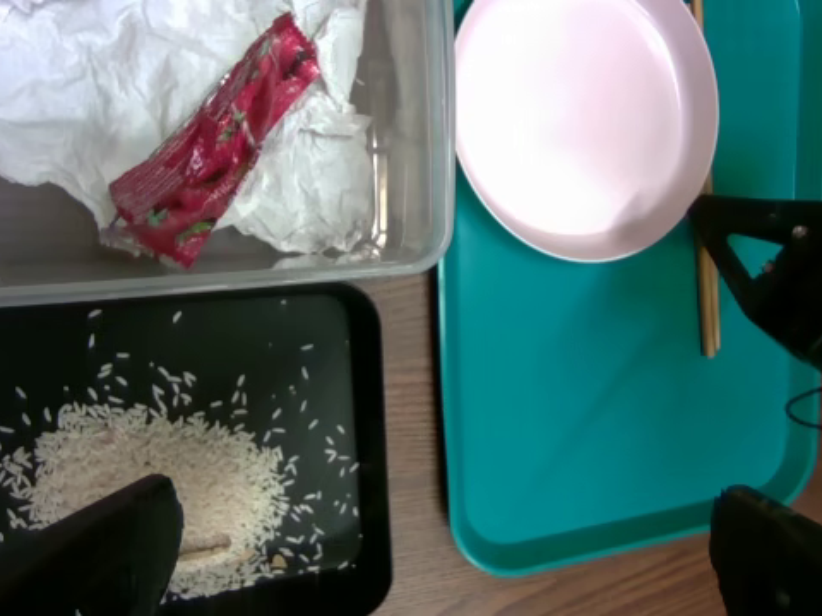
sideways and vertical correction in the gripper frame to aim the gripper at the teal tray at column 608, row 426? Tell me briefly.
You'd move 111 mm right and 171 mm down.
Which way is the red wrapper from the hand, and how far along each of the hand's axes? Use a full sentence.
Expressed in the hand's own frame, the displacement to the red wrapper is 118 mm left, 12 mm up and 165 mm forward.
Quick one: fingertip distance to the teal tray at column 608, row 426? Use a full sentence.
The gap between the jaw tips and the teal tray is about 317 mm.
